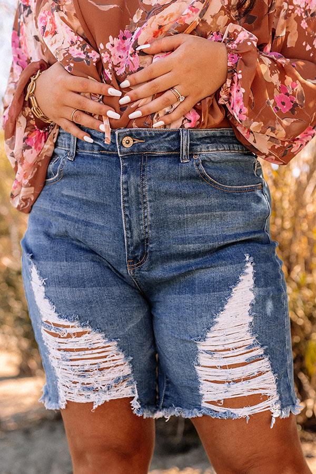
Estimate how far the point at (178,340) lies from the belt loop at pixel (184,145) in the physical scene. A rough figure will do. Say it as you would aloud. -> thirty-one centimetres
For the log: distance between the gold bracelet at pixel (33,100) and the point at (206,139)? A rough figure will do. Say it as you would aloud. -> thirty-two centimetres
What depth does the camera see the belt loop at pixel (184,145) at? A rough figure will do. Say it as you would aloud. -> one hundred three centimetres
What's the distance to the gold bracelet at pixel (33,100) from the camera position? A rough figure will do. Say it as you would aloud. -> one hundred fifteen centimetres
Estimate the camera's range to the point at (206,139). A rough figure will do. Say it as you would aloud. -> one hundred five centimetres
